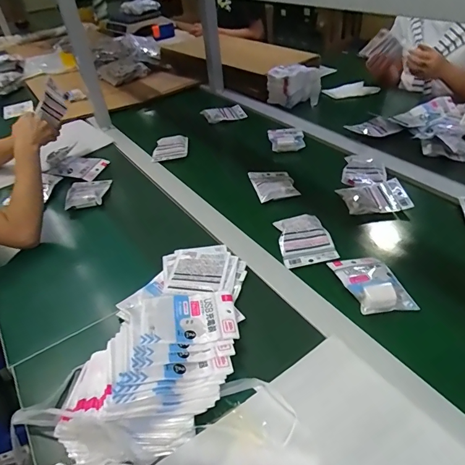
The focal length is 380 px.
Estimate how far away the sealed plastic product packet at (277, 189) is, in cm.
90.2
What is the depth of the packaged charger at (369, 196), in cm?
82.2
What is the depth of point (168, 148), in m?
1.072
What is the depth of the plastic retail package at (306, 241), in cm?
73.4
